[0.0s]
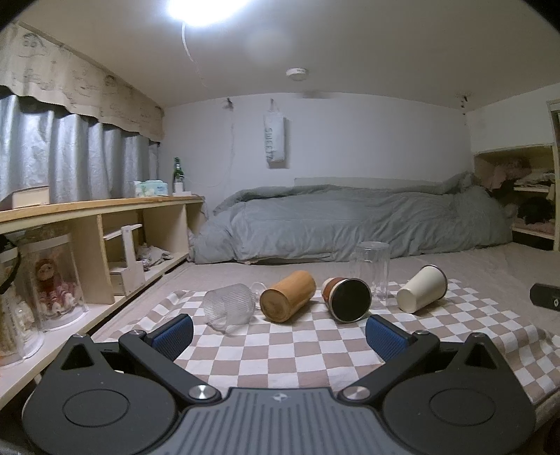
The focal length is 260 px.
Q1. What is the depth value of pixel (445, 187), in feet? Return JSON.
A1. {"estimate_ft": 4.9}

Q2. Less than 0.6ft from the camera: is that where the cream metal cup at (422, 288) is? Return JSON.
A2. {"estimate": false}

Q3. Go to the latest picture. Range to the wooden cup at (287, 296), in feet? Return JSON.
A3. {"estimate_ft": 1.6}

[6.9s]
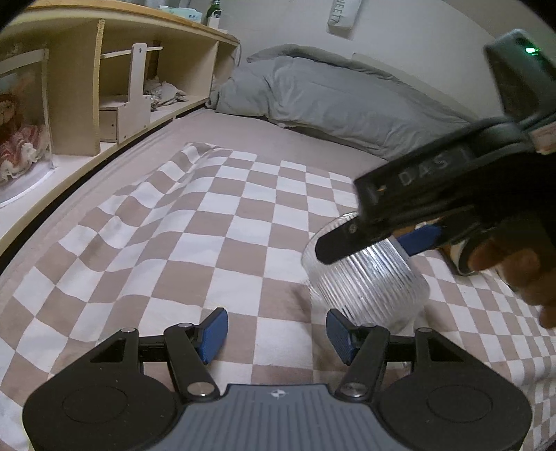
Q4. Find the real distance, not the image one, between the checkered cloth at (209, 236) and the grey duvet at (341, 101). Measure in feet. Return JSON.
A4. {"estimate_ft": 2.9}

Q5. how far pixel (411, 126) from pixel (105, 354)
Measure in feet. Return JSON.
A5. {"estimate_ft": 3.8}

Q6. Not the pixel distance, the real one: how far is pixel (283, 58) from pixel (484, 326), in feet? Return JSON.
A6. {"estimate_ft": 3.7}

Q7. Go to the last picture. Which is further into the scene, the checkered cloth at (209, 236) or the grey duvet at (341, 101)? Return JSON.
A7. {"estimate": "grey duvet"}

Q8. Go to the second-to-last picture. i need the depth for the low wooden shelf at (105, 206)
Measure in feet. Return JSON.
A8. {"estimate_ft": 1.9}

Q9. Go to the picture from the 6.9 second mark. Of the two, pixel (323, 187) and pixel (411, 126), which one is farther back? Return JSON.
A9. {"estimate": "pixel (411, 126)"}

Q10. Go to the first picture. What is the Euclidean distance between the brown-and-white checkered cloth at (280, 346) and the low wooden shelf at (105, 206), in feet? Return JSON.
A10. {"estimate_ft": 1.9}

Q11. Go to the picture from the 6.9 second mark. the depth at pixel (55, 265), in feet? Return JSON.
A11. {"estimate_ft": 0.6}

